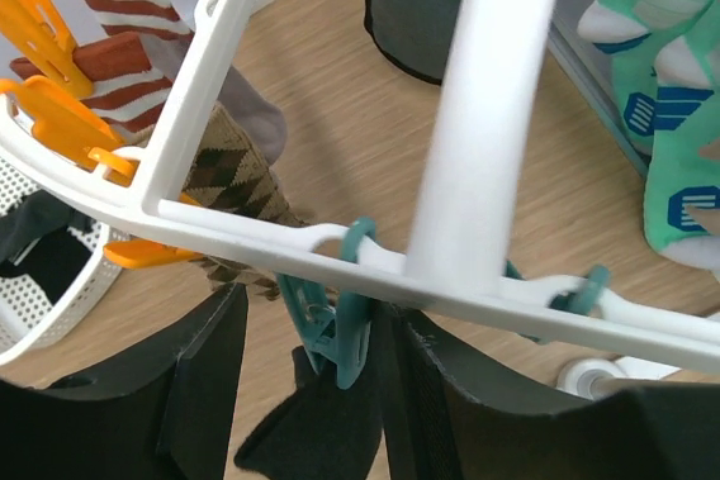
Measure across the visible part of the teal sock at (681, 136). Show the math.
Physical size ≈ 20.7 cm
Endpoints: (681, 36), (681, 262)
Apparent size = 262 − 36 = 226 px
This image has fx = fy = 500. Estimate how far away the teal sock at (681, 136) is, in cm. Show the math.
Depth = focal length × physical size / apparent size = 500 × 20.7 / 226 = 45.8 cm
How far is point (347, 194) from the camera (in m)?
0.570
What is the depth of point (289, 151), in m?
0.599
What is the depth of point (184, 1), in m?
0.665
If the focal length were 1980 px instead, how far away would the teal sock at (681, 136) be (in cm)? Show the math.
Depth = focal length × physical size / apparent size = 1980 × 20.7 / 226 = 181.4 cm
